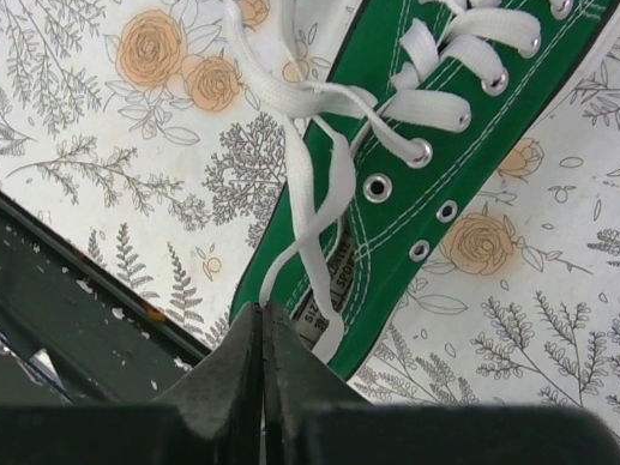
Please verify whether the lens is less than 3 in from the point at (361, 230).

No.

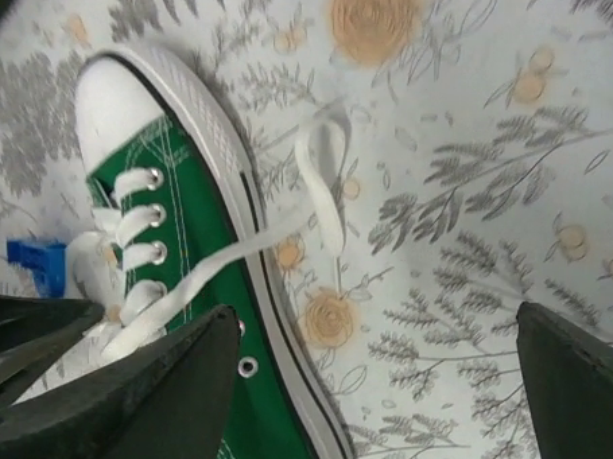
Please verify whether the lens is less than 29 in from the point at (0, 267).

Yes.

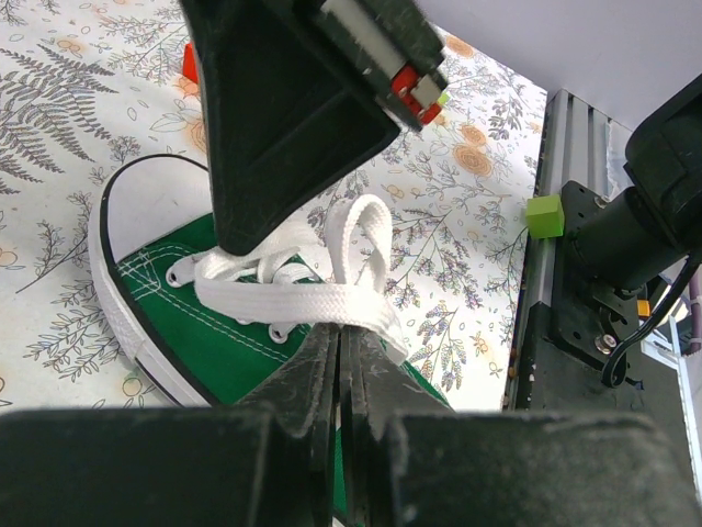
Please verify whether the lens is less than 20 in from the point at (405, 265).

Yes.

